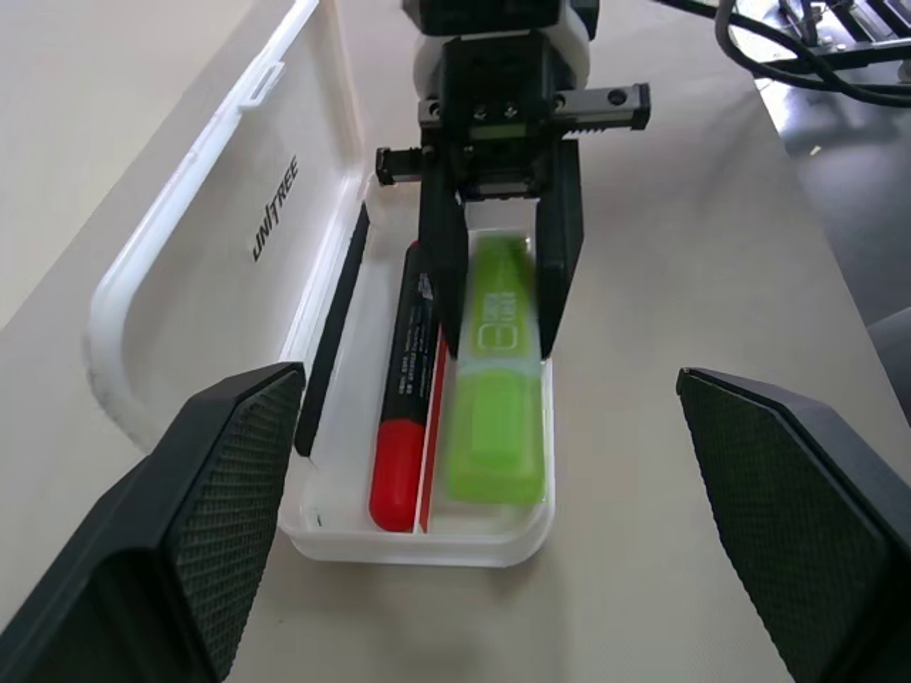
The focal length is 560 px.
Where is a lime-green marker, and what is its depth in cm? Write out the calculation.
Position in the image: (491, 373)
Opposite edges: (457, 369), (541, 369)
Size in the image = 541 - 457 = 84 px
Physical size ~ 2.5 cm
Distance = focal length * physical size / size in the image = 560 * 2.5 / 84 = 16.7 cm
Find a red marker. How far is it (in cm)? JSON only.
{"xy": [406, 431], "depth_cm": 18.3}
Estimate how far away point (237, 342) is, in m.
0.17
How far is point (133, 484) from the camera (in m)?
0.06
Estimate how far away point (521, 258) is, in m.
0.20
